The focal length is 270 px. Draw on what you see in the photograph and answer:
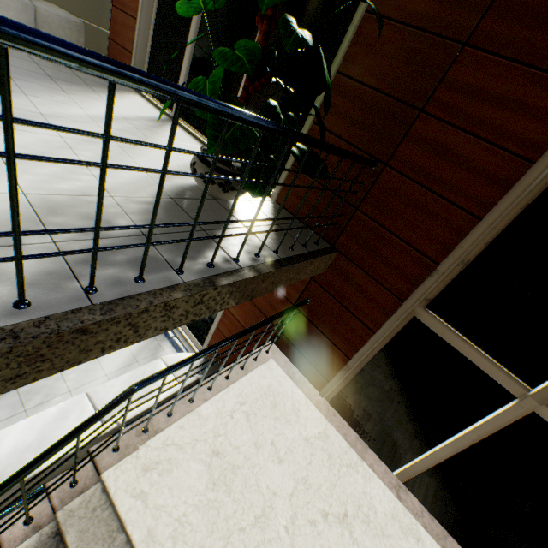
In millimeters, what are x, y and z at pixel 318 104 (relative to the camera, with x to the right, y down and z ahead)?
(487, -1832, 2969)

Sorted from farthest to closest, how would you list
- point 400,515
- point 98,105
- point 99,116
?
point 98,105
point 99,116
point 400,515

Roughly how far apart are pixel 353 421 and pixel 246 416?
1.58 meters

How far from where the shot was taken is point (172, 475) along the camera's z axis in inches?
92.9

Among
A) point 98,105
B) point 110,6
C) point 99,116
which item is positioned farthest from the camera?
point 110,6

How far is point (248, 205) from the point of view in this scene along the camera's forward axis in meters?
3.08

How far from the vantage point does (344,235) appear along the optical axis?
309cm

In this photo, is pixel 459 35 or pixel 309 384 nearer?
pixel 459 35

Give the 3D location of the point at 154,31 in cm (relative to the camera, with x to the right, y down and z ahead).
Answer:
(-204, -415, 468)

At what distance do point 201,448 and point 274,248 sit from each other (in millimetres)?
2022

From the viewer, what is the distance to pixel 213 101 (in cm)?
113

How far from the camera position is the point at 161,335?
17.8ft

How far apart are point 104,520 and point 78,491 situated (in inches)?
12.0

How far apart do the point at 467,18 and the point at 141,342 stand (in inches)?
235

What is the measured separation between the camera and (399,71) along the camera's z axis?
2482 mm

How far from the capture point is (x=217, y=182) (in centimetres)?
258

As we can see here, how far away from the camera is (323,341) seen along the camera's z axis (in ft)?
11.6

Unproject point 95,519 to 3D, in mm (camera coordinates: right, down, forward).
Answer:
(-1365, 1876, 2096)

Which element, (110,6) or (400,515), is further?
(110,6)

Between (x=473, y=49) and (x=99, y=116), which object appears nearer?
(x=473, y=49)

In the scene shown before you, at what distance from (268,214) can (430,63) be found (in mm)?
1956

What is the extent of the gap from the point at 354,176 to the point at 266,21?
1.52m

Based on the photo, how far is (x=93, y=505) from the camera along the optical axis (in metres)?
2.15
